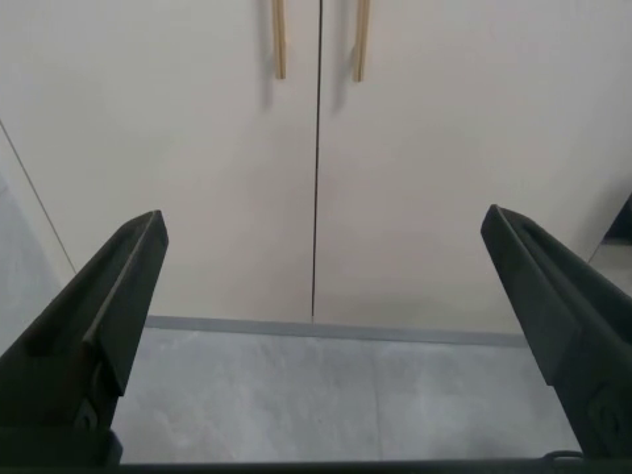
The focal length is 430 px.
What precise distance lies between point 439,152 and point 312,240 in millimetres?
208

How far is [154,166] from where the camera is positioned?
1.741 feet

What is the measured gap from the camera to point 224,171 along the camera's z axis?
21.03 inches

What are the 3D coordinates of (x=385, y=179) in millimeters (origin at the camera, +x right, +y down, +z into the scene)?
(84, -70, 535)

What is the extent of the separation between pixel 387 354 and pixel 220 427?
33.5 cm

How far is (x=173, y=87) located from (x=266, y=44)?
0.117m

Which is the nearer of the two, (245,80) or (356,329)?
(245,80)

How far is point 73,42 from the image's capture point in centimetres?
43.3

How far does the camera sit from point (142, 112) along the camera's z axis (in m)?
0.483

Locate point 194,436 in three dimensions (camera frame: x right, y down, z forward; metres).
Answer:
(-0.206, 0.336, 0.686)

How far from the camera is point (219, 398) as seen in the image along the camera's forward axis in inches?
29.06

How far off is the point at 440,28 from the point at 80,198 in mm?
495

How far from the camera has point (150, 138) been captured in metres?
0.505

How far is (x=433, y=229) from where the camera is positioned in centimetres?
58.4

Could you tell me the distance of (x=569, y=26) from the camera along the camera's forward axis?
41.4cm

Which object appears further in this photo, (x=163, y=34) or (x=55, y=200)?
(x=55, y=200)

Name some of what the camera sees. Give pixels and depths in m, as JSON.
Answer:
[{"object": "grey tiled floor", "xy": [310, 394], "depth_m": 0.751}, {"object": "double cabinet doors", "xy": [316, 157], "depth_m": 0.521}]

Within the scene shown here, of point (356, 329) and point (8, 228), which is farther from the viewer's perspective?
point (356, 329)
